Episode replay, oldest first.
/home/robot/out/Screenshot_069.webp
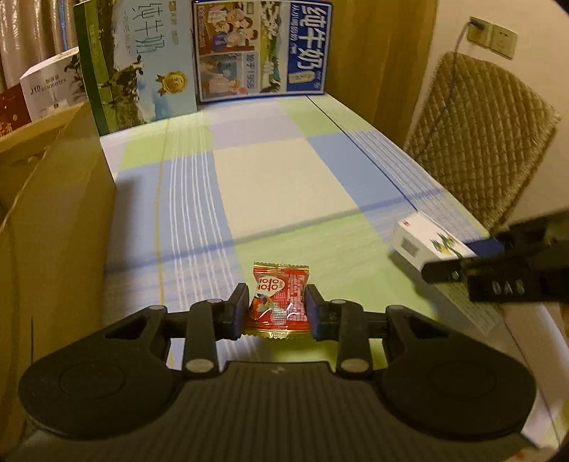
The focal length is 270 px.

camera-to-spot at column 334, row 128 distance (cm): 44
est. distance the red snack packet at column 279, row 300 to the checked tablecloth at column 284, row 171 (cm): 22
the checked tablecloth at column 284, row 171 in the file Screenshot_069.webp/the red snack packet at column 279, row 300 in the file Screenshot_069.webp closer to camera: red snack packet
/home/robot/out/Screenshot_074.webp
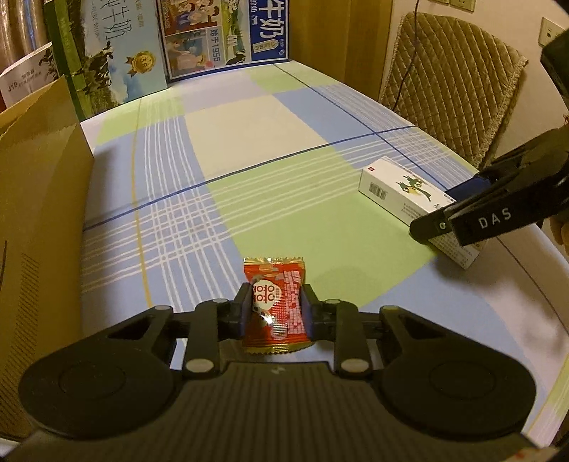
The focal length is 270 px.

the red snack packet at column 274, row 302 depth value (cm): 15
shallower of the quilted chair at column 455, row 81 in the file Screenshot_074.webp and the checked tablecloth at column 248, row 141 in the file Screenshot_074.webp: checked tablecloth
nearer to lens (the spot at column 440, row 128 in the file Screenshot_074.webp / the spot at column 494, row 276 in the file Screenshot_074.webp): spot at column 494, row 276 in the file Screenshot_074.webp
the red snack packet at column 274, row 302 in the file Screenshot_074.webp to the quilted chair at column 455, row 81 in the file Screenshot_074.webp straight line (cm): 77
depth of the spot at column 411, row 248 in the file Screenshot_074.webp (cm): 20
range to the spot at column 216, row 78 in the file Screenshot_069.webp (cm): 46
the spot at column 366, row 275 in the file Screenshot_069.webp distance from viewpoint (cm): 23
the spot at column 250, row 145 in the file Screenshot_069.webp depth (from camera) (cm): 38
